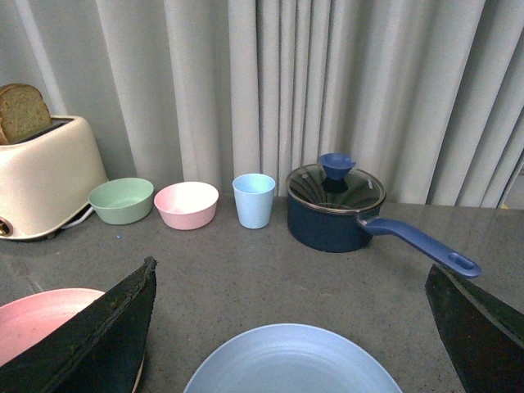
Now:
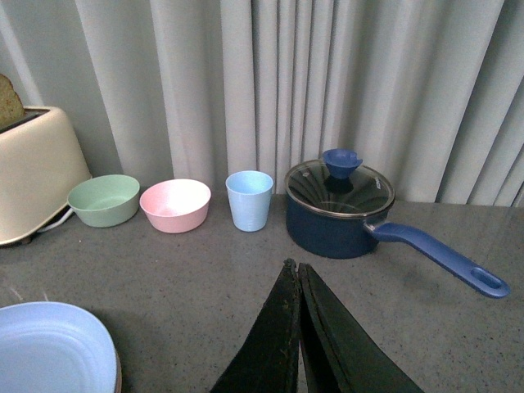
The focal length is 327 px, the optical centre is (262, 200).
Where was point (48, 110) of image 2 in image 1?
[72, 119]
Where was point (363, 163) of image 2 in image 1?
[357, 166]
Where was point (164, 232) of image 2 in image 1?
[175, 229]
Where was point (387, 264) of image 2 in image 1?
[379, 257]
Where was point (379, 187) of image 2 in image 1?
[371, 187]
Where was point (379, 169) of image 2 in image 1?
[373, 172]
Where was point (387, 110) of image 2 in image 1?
[379, 118]
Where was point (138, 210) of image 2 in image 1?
[152, 209]
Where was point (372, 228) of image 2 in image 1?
[364, 223]
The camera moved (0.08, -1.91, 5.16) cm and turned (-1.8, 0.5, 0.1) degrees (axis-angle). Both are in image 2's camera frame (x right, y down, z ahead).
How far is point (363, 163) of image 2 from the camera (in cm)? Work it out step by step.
Same point in image 1: (357, 166)
Lens distortion: small
With the camera's turn undone = (357, 166) rotated by (1.8, -0.5, -0.1) degrees = (354, 156)
Disparity in x = 354 - 363 = -9 px, too small to triangulate
Depth ~ 61.5 cm
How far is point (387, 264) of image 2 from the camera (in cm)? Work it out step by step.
Same point in image 1: (379, 257)
Lens distortion: small
With the camera's turn undone = (379, 257) rotated by (1.8, -0.5, -0.1) degrees = (375, 246)
Disparity in y = 246 - 264 = -18 px
Pixels from centre = 246 - 200 = 46 px
Depth = (focal length * move down - pixels from centre * move ahead) / disparity = (327 * (-1.91) - 46 * 5.16) / (-18) = (-624.57 - 237.36) / (-18) = -861.93 / (-18) = 47.9 cm
